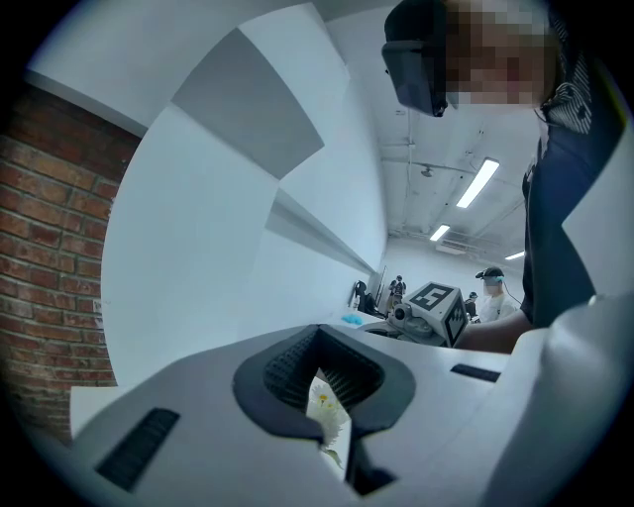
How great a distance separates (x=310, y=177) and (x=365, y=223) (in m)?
1.23

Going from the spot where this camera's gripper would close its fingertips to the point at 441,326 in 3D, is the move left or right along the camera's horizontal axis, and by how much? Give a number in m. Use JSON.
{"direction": "right", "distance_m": 0.143}

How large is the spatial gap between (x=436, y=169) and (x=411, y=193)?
0.83 meters

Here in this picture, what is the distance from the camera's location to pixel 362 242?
177.5 centimetres

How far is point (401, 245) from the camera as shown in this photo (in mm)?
4516

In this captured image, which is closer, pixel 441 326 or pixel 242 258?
pixel 441 326

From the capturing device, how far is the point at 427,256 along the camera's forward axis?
4.16 meters

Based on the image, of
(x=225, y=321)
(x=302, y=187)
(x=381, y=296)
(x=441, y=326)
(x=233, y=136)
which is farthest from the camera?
(x=381, y=296)

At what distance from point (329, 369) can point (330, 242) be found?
1.28 meters

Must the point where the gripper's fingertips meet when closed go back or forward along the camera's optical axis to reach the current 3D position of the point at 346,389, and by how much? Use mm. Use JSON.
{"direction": "back", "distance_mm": 41}

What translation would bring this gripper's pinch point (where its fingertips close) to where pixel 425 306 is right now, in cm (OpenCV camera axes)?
(14.2, 1.9, 6.3)

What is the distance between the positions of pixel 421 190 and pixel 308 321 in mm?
3060

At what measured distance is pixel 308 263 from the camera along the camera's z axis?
110.7cm

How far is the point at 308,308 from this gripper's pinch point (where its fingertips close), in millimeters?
1226

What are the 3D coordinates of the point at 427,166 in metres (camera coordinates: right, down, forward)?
(1.669, -1.309, 1.764)

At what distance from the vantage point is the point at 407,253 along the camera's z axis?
4369 millimetres

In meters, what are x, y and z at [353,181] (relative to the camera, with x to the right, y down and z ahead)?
(0.303, -0.595, 1.149)

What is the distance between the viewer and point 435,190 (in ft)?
7.56

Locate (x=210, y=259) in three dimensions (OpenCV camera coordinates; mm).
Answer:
(-285, 17, 355)

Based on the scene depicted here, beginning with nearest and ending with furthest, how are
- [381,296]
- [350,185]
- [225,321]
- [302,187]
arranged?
[225,321] → [302,187] → [350,185] → [381,296]

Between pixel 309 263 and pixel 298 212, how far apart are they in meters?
0.47

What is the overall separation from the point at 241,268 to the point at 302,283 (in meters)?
0.68

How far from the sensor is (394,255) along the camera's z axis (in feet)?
14.64

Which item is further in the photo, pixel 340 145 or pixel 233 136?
pixel 340 145

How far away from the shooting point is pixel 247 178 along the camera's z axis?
39.0cm

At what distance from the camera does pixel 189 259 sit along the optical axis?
0.31 metres

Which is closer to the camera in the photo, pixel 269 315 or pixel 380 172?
pixel 269 315
